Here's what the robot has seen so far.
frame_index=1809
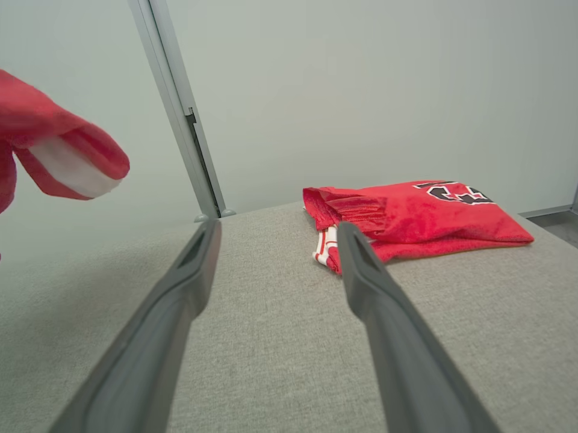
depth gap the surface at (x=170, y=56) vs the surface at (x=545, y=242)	11 in
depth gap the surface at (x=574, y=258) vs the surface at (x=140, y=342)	8 in
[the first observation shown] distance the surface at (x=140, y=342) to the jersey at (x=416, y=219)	11 in
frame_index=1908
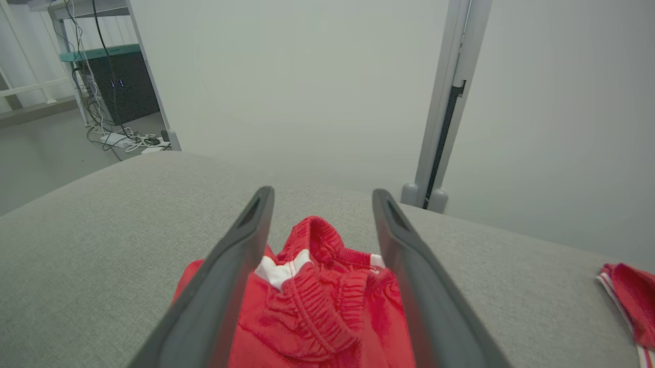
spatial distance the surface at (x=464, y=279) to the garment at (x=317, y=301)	8 in
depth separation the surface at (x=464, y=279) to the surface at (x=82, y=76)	52 in
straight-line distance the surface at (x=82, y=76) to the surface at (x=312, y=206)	85 in
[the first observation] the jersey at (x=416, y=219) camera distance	12 in
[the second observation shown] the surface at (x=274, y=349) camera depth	5 in
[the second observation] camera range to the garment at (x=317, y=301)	6 in
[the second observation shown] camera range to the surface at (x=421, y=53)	20 in
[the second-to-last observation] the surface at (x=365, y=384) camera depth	8 in
